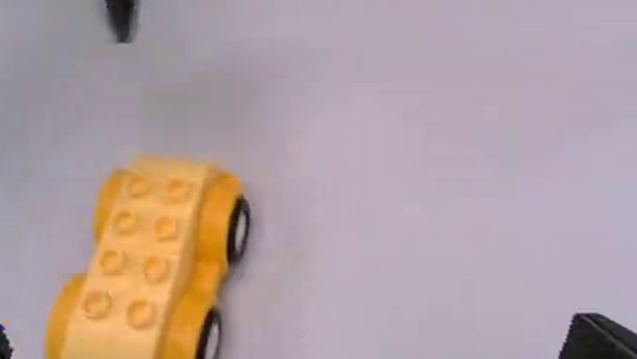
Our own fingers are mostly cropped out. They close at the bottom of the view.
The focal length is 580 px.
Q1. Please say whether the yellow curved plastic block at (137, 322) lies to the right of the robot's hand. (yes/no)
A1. no

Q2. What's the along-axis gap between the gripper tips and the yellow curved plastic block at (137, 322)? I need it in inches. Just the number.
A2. 3.0

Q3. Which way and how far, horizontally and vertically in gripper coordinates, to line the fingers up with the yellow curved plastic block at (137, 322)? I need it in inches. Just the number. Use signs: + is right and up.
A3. (-2.0, -2.6)

